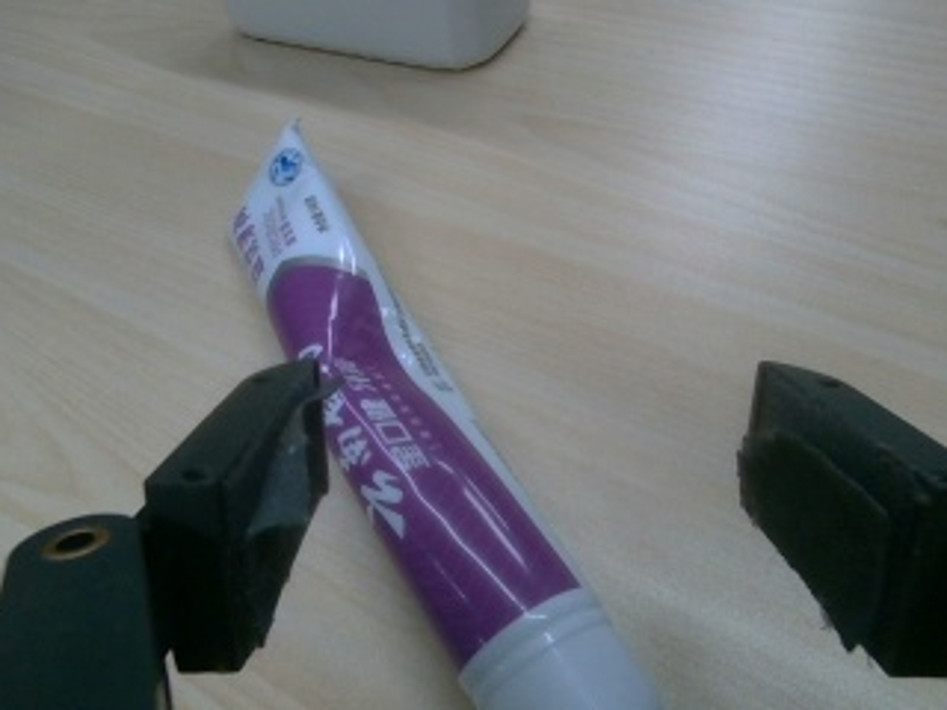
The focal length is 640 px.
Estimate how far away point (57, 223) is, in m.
0.240
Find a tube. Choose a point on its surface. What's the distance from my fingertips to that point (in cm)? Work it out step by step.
Where the fingertips would meet: at (525, 404), depth ≈ 11.2 cm
Tube: at (398, 430), depth ≈ 13.6 cm
Ahead = object depth − fingertip depth = 13.6 − 11.2 = 2.4 cm
Right of the fingertips ≈ -2.5 cm
Down from the fingertips ≈ 0.7 cm
Total distance = √(ahead² + right² + down²) = √(2.4² + (-2.5)² + 0.7²) = 3.5 cm
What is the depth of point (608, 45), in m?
0.284
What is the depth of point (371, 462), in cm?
13.2
